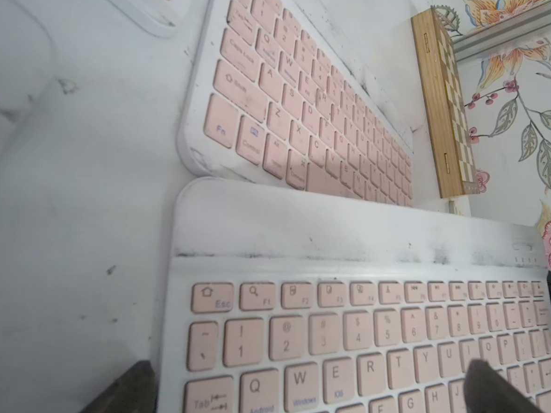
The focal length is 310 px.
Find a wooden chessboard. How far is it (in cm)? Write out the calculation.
Position in the image: (445, 108)
Endpoints: (429, 9), (459, 195)
Size in pixels = √((459 − 429)² + (195 − 9)²) = 188 px
Real size ≈ 23.8 cm
Depth = focal length × real size ÷ size in pixels = 310 × 23.8 ÷ 188 = 39.2 cm
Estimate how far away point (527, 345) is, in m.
0.18
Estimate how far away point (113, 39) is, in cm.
10.2
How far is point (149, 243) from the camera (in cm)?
10.3
